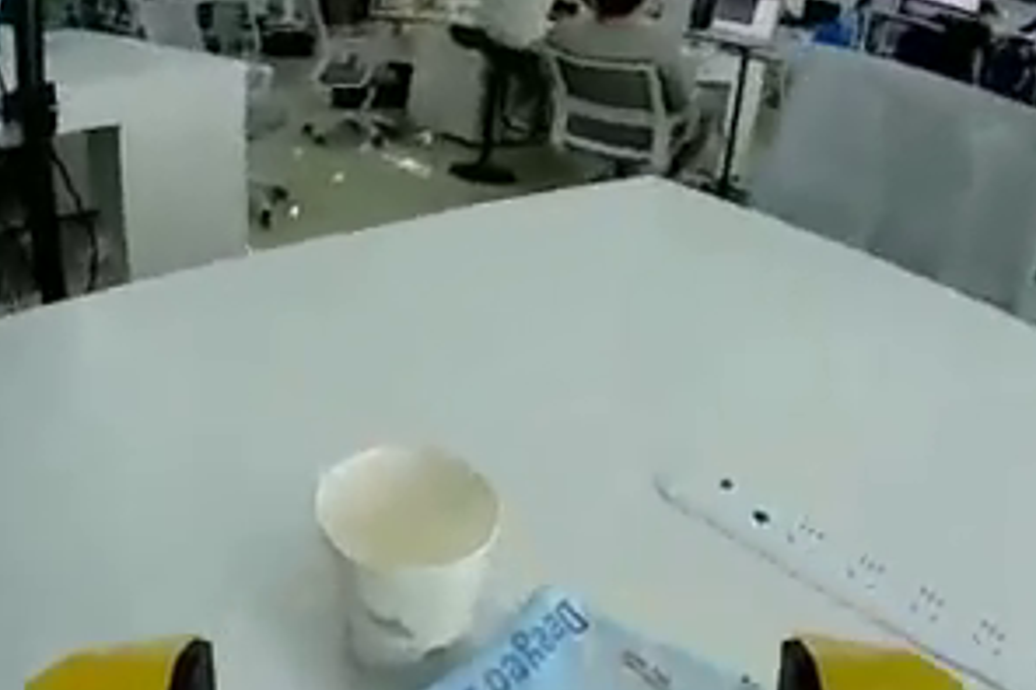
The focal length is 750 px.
Question: What width must the gripper clear to close on the paper cup located at x=404, y=513?
Answer: Approximately 2.4 inches.

Question: camera to the paper cup located at x=404, y=513 distance pls
Answer: Approximately 11.3 inches.

